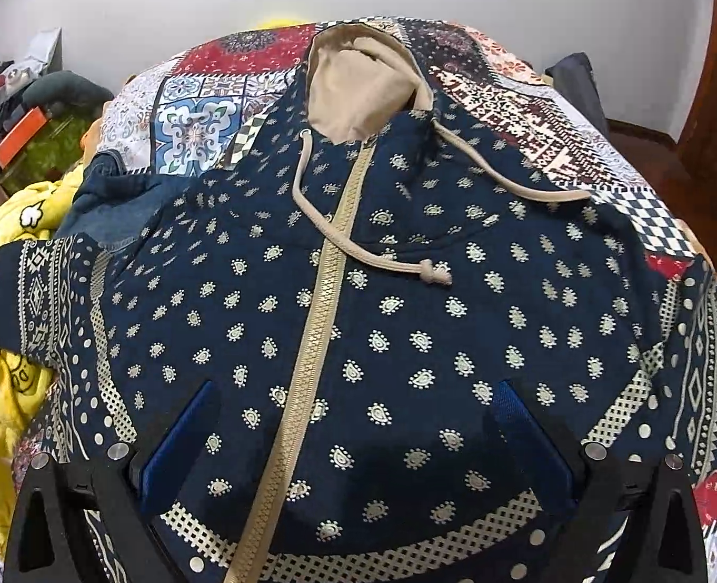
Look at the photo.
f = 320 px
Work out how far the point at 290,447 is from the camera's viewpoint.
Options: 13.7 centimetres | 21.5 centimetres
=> 13.7 centimetres
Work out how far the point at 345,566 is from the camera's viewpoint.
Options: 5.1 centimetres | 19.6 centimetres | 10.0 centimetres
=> 10.0 centimetres
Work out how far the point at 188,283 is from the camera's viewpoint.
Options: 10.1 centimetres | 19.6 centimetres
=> 19.6 centimetres
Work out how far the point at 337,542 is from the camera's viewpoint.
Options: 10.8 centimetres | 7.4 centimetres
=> 10.8 centimetres
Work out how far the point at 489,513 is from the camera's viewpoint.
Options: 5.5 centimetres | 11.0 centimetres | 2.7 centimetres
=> 11.0 centimetres
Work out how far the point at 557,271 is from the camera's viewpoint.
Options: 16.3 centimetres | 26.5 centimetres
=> 16.3 centimetres
